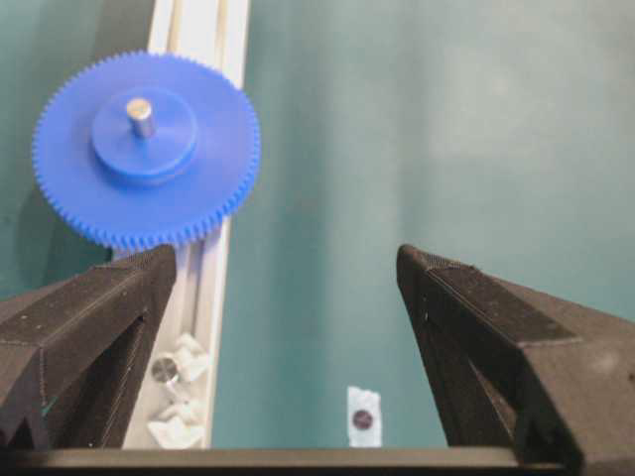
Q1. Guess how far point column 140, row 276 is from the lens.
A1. Approximately 137 mm

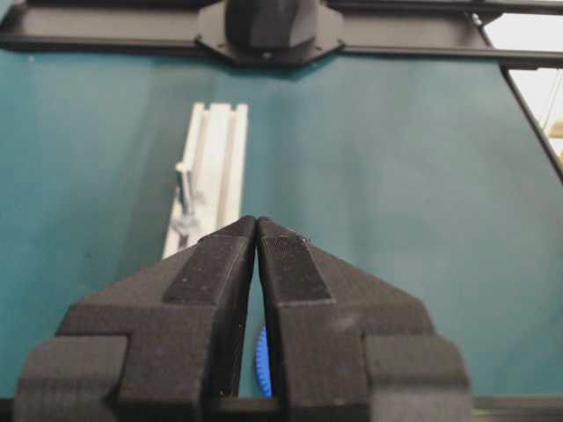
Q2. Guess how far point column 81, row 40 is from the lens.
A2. Approximately 588 mm

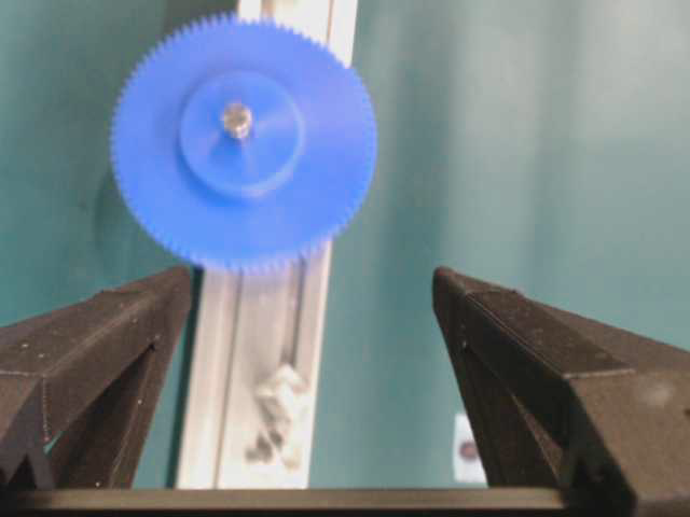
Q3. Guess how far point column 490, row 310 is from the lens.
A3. Approximately 126 mm

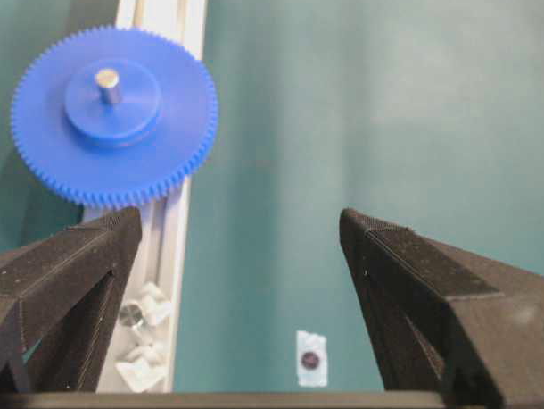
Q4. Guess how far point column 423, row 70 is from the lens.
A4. Approximately 445 mm

